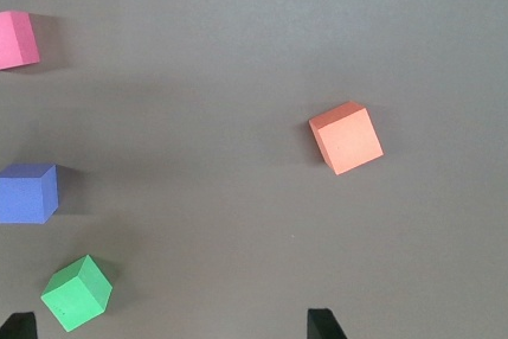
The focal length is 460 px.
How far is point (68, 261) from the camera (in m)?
0.64
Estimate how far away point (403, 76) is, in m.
0.57
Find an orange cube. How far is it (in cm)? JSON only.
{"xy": [343, 130], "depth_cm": 53.1}
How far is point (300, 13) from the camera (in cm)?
55.6
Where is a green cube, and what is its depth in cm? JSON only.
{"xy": [77, 292], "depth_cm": 58.0}
